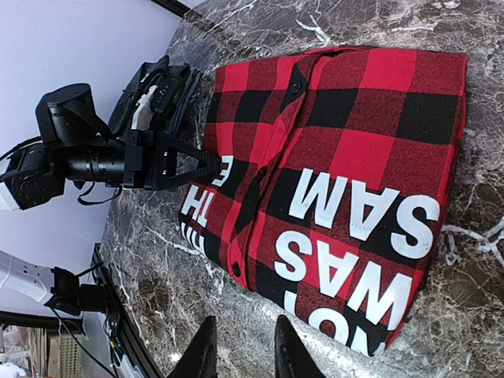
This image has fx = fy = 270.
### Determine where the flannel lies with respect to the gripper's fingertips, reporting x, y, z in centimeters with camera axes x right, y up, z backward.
(6.5, 8.7, -9.3)

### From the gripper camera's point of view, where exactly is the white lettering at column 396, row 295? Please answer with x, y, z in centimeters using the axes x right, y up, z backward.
(8.8, -6.2, -13.2)

